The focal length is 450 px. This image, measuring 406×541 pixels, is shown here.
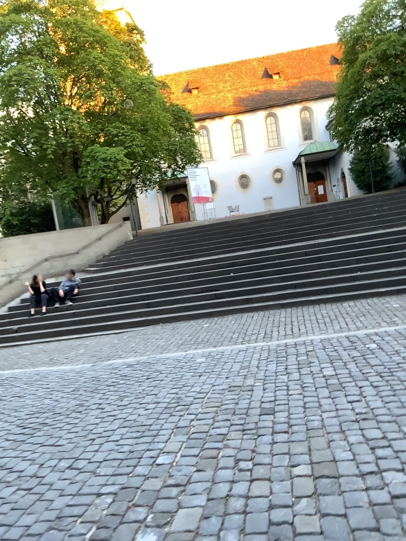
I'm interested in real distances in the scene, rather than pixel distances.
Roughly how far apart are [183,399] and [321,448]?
5.89ft

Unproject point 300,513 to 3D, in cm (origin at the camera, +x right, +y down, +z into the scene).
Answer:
(50, 126, 228)

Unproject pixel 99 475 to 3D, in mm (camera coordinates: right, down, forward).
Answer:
(-696, 1432, 3070)

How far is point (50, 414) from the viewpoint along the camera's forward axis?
15.4 ft

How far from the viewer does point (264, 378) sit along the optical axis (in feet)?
15.7

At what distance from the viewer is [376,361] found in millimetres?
4746

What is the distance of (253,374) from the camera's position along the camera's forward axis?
5.00 metres

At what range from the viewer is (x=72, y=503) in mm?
2770

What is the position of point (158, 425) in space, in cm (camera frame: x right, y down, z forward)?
(-37, 137, 386)

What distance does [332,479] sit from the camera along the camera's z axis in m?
2.55

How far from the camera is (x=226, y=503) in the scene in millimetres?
2494

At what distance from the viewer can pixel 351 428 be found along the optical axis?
10.4ft

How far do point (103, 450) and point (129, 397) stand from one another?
1.34 meters

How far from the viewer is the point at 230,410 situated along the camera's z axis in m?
3.96
